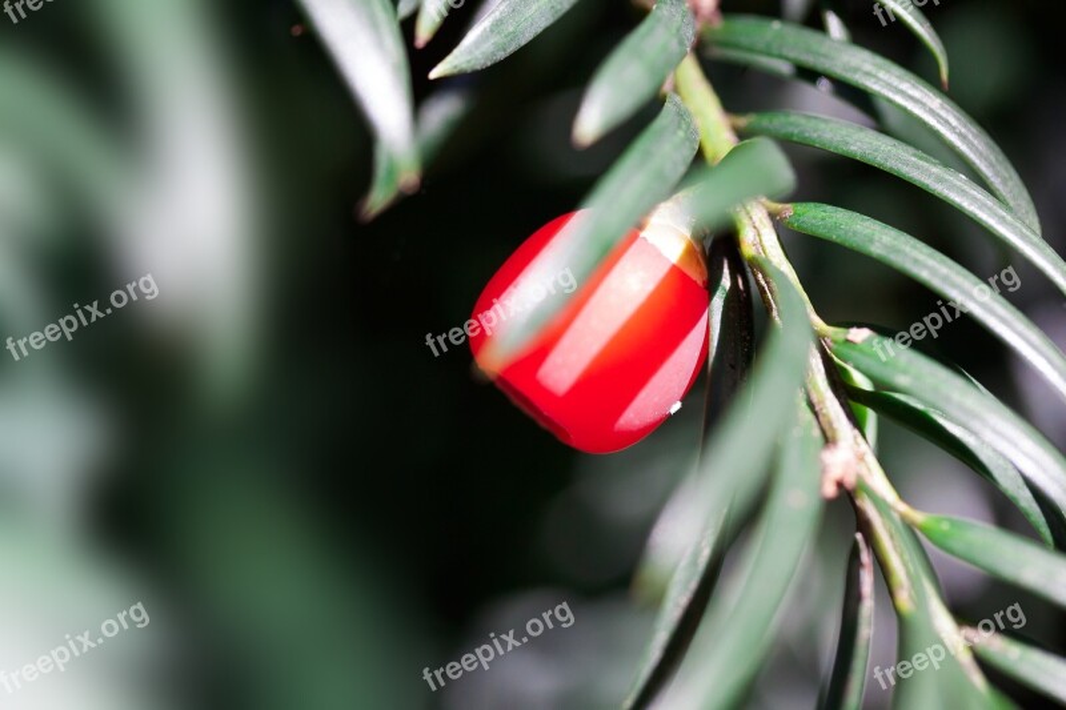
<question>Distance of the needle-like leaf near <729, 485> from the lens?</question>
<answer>About 4.8cm from the camera.</answer>
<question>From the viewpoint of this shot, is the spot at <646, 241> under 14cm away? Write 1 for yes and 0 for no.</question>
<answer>1</answer>
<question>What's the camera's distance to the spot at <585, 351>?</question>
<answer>Its depth is about 5.9cm.</answer>
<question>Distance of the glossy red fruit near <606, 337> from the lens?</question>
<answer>Depth: 6.0cm.</answer>
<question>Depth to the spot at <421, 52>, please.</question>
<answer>Roughly 7.2cm from the viewpoint.</answer>
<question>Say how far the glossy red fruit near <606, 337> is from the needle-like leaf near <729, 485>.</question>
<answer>1.3cm</answer>
